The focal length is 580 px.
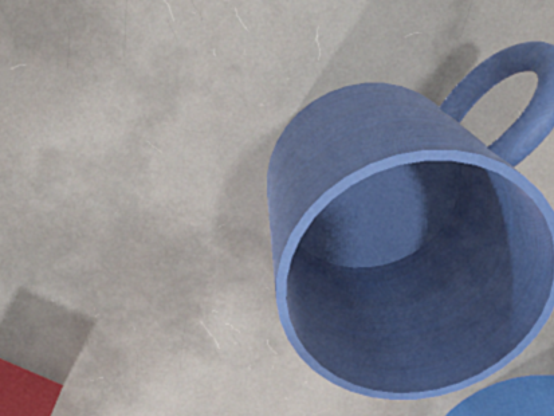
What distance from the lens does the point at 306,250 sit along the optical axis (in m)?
0.262

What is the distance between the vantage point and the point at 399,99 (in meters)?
0.209

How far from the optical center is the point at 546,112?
166mm

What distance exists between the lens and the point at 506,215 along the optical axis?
20.6 centimetres

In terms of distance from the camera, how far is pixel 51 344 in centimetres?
28.1

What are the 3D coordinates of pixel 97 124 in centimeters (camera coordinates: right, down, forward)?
(-7.4, -3.5, 23.8)

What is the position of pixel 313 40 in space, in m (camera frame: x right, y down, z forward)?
(0.014, -0.066, 0.229)

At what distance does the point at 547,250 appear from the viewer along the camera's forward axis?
177mm

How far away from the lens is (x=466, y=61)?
0.235 m

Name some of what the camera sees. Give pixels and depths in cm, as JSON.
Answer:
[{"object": "block", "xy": [10, 409], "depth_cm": 26.1}, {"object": "mug", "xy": [416, 234], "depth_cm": 26.2}]

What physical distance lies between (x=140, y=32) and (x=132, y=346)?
15.0 centimetres

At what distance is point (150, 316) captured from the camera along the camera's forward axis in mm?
277
